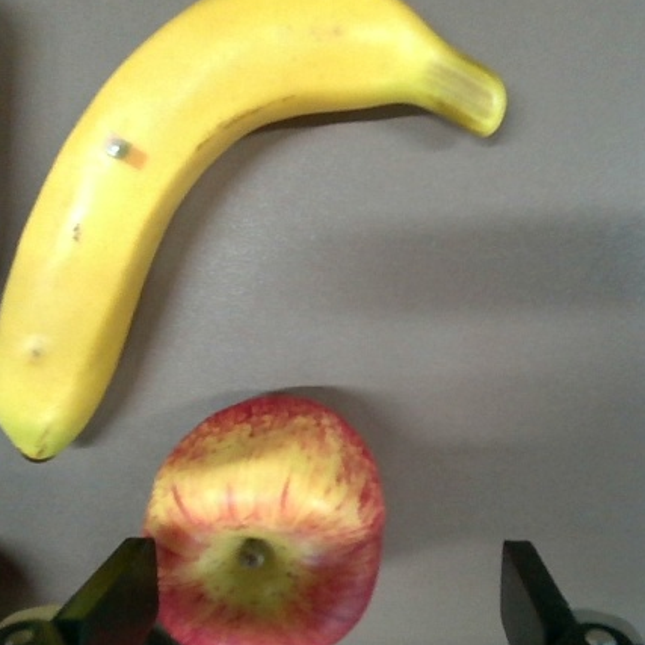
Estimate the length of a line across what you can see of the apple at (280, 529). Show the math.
Real size ~ 6.0 cm
Opposite edges: (158, 550), (384, 513)
Apparent size = sqrt((384 - 158)**2 + (550 - 513)**2) = 229 px
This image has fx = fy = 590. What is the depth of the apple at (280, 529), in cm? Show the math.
Distance from the camera = focal length * real size / apparent size = 590 * 6.0 / 229 = 15.5 cm
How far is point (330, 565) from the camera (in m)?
0.15
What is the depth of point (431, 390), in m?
0.21
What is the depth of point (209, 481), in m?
0.15
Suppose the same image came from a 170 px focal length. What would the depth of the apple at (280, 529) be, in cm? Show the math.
Distance from the camera = focal length * real size / apparent size = 170 * 6.0 / 229 = 4.5 cm
